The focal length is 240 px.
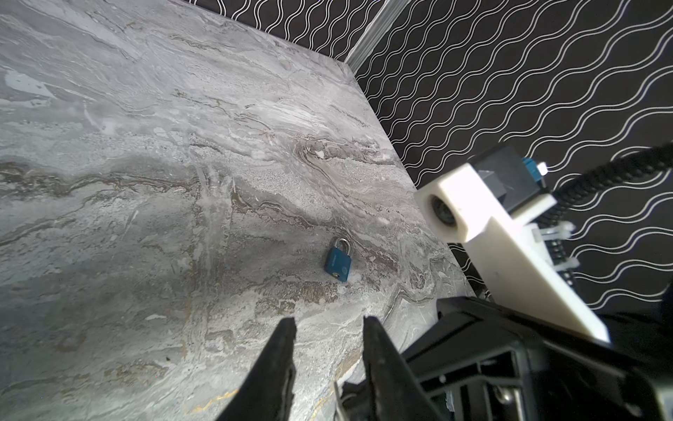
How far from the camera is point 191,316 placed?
22.5cm

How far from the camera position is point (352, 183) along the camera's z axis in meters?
0.473

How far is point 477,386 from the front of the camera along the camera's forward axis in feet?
0.338

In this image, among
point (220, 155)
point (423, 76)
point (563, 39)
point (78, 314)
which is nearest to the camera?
point (78, 314)

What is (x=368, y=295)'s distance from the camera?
1.204ft

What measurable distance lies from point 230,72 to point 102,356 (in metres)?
0.388

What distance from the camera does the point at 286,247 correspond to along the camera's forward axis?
1.048 feet

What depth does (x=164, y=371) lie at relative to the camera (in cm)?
19.7

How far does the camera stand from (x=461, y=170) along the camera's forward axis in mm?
110

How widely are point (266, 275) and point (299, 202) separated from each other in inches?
4.75

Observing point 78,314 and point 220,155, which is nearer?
point 78,314

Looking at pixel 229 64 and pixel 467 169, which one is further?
pixel 229 64

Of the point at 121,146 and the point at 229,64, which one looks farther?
the point at 229,64

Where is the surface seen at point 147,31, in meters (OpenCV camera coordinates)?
(-0.266, -0.224, 0.341)

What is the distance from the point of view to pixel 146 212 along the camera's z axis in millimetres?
241

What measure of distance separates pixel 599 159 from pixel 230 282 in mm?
632

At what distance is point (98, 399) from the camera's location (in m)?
0.172

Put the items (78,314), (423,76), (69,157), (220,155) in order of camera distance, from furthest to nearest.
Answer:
(423,76), (220,155), (69,157), (78,314)

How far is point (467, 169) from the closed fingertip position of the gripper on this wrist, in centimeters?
9.1

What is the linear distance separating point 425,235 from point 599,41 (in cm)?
43.8

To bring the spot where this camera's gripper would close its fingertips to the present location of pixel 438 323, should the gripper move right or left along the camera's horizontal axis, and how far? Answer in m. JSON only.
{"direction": "right", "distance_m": 0.061}

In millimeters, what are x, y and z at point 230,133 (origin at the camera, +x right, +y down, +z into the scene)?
(-148, -87, 348)

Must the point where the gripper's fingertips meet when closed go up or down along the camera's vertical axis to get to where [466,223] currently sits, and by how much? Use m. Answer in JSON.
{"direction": "up", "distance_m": 0.040}

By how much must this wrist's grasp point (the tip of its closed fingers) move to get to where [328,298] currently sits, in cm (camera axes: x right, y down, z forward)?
(-0.2, 7.8, 22.8)

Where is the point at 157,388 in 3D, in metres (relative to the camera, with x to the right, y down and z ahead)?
(-0.140, 0.145, 0.191)

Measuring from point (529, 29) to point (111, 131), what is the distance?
2.336ft

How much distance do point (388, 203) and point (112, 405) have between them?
470 millimetres
